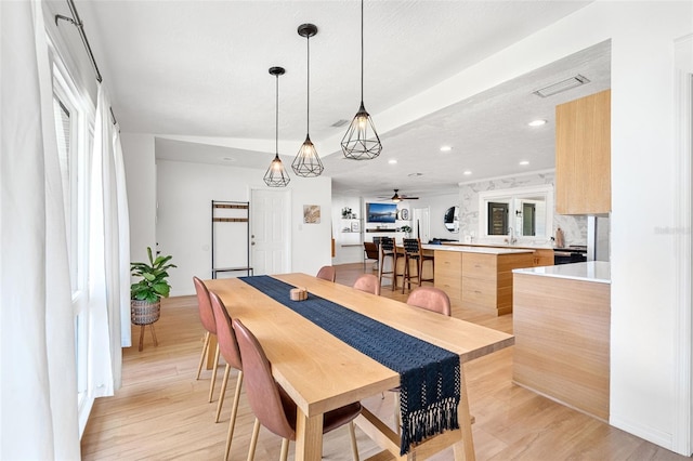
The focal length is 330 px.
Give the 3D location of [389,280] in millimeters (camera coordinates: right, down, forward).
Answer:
(962, 1133, 7328)

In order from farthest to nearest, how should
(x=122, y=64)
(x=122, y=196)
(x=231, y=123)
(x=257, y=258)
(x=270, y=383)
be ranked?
(x=257, y=258) → (x=231, y=123) → (x=122, y=196) → (x=122, y=64) → (x=270, y=383)

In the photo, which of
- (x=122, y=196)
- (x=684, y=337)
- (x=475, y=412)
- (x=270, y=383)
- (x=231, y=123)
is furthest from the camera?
(x=231, y=123)

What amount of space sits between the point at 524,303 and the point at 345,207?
8.42m

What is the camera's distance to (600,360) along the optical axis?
212 cm

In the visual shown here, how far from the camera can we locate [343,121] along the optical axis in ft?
13.4

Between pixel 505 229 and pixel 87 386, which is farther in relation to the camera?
pixel 505 229

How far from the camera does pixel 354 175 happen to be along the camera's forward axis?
6.97m

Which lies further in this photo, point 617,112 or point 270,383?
point 617,112

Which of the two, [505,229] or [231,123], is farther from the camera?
[505,229]

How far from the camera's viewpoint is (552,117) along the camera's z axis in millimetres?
3484

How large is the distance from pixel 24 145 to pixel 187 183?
17.3ft

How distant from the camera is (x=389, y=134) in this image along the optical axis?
12.6 ft

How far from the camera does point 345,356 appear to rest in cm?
126

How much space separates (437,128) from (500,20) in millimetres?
1680

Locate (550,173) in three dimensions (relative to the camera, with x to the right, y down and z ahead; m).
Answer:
(4.10, -1.14, 6.55)

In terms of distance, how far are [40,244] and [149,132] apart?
4067 millimetres

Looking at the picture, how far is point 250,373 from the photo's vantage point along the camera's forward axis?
1.25m

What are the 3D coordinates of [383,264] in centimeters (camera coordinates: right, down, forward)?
(86, 78, 746)

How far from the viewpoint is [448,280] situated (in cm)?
527

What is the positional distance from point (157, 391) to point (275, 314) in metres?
1.43

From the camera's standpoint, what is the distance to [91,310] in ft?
7.46

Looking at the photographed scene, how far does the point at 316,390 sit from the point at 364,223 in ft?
33.3
